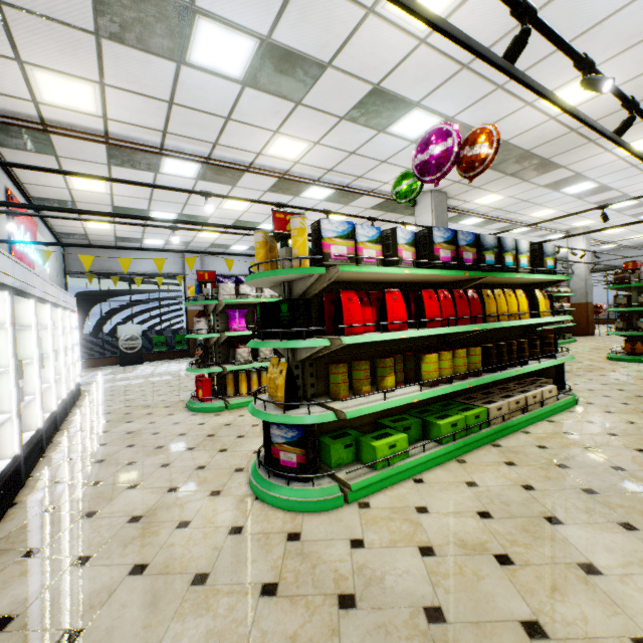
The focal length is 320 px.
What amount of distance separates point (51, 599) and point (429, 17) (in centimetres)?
366

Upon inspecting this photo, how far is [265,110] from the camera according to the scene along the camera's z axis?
5.33 meters

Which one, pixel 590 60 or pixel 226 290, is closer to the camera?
pixel 590 60

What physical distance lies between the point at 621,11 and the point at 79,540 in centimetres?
772

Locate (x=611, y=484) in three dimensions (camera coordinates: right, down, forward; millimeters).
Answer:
(2405, 1355, 2668)

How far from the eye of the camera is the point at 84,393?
7.82m

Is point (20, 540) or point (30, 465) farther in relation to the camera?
point (30, 465)

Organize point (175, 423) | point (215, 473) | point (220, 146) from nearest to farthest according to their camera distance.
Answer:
point (215, 473) → point (175, 423) → point (220, 146)

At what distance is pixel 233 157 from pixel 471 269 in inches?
220

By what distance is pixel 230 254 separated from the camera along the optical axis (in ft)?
21.6

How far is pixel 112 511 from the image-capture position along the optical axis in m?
2.67

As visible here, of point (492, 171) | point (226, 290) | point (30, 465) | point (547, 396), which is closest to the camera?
point (30, 465)

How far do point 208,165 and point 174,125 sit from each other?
4.88ft

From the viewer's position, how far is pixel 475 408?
3.73m

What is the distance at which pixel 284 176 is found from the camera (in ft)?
25.7

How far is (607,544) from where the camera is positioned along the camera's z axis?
2018 millimetres

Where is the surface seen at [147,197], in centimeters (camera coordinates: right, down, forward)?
(-468, -333, 864)

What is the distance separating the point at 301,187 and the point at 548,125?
214 inches

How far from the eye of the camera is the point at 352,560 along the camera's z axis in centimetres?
200

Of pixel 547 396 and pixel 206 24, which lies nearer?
pixel 206 24

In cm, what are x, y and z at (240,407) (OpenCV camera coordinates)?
(-143, 152, 569)

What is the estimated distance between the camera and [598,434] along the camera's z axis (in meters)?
3.70

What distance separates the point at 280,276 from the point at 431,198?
8055 mm
